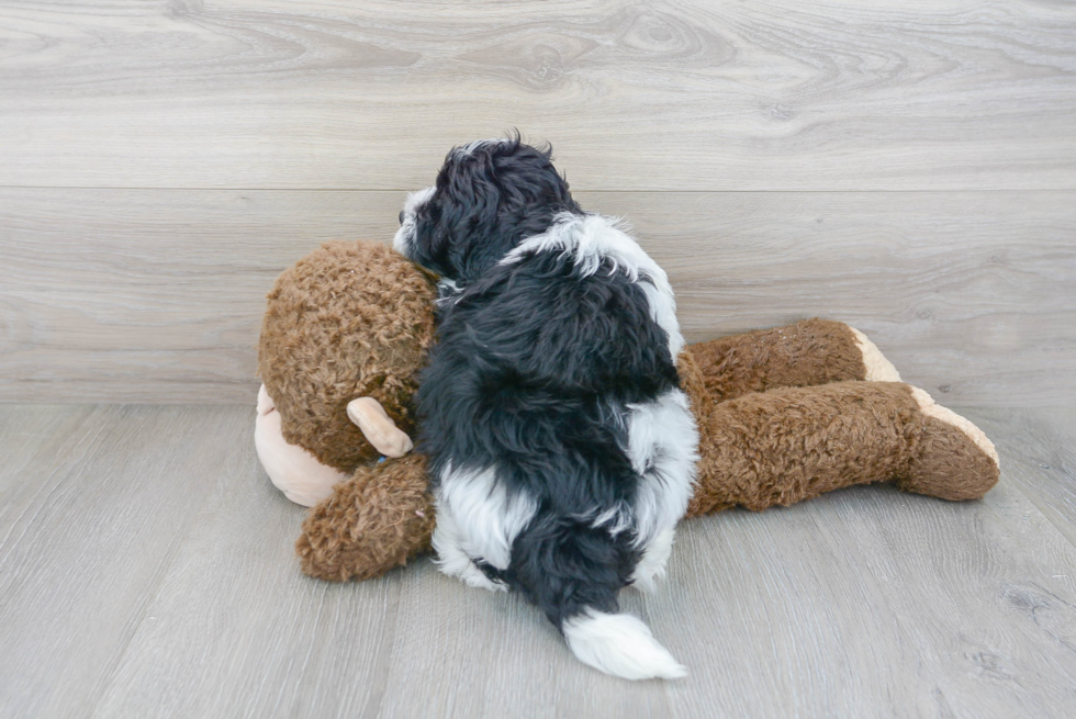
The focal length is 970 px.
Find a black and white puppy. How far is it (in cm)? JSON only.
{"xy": [552, 401], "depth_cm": 63.8}
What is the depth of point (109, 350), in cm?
92.3
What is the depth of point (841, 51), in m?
0.83
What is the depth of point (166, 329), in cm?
91.0
